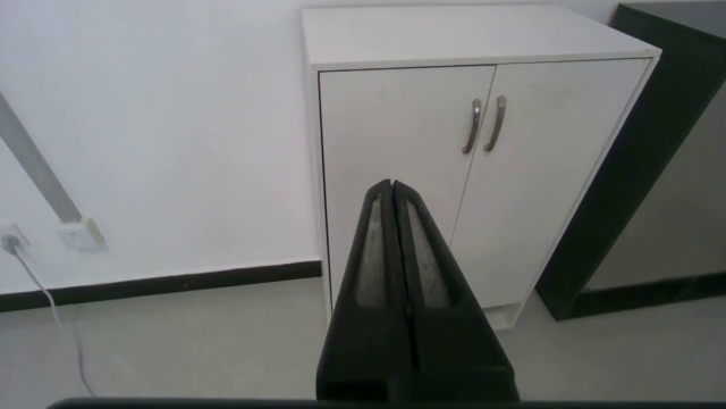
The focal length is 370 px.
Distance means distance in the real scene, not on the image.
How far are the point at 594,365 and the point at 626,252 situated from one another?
1.248 feet

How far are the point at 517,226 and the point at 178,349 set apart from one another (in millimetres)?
1030

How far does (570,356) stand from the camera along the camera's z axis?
1164 mm

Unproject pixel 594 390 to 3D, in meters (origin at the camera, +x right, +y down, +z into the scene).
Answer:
(0.694, 0.538, 1.097)

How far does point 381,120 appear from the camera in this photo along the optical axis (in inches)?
23.36

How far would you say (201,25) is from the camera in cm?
74.9

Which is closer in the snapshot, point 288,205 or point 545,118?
point 545,118

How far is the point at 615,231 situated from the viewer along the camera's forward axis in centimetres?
95.2

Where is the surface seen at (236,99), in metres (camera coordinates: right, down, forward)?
(-0.292, -0.255, 0.862)

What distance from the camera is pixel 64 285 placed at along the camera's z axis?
3.813 feet

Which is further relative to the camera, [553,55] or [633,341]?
[633,341]

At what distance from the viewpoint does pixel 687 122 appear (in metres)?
0.745

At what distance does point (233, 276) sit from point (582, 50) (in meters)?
1.130

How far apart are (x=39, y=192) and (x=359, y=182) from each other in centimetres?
85.5

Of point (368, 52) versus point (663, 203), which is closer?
point (368, 52)

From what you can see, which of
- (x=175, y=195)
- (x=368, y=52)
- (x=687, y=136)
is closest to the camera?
(x=368, y=52)

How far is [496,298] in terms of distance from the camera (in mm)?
1069

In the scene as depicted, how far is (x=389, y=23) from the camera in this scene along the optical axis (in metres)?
0.673

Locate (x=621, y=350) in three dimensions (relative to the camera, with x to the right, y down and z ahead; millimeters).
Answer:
(832, 453, 1183)

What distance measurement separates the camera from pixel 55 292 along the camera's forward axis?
1.165 metres

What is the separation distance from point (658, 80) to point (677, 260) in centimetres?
65.3

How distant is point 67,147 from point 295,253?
670 millimetres

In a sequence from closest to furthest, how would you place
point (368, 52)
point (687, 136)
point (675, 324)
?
point (368, 52), point (687, 136), point (675, 324)
